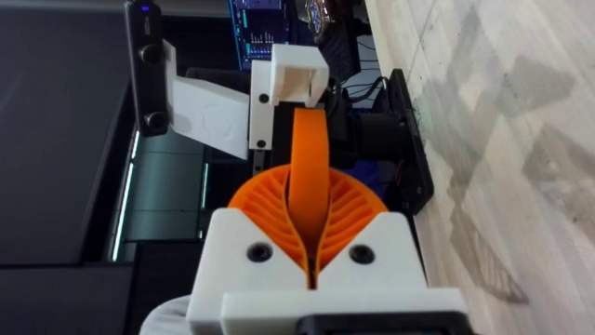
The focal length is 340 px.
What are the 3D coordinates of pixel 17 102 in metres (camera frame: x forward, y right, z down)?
(3.488, -2.921, -0.616)

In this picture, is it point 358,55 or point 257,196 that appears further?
point 358,55

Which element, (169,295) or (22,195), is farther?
(22,195)

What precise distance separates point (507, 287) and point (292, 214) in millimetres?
212

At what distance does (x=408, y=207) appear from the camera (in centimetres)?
43.3

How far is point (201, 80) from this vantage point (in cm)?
35.9

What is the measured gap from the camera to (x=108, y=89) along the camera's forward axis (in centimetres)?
374.7

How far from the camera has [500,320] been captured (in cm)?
26.4

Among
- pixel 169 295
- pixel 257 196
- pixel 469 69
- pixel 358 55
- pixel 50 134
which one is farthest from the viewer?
pixel 50 134

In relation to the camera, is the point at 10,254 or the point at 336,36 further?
the point at 10,254

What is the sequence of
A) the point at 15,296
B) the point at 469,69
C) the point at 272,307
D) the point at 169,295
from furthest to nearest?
the point at 15,296, the point at 169,295, the point at 469,69, the point at 272,307

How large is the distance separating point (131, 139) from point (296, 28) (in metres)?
2.54

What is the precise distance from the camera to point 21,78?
365.2 centimetres

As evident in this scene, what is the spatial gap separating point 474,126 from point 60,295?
304.0cm

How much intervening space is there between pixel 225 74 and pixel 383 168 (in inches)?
10.93

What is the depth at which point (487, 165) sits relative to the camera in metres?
0.29

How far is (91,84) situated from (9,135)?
916mm

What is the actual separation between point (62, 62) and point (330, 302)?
4.78 meters

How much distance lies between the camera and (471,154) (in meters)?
0.31

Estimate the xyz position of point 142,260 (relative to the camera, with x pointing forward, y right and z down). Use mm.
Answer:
(2002, -935, 574)

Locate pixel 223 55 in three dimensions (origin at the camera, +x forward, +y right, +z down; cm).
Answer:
(449.9, -103.1, -142.1)

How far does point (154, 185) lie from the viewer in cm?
393.4

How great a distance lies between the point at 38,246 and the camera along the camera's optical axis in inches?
109.51
